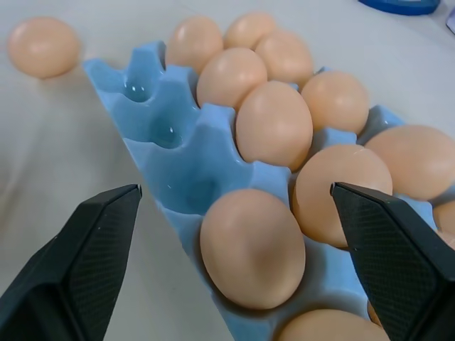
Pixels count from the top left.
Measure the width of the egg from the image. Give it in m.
0.039 m.
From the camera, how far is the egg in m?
0.103 m.
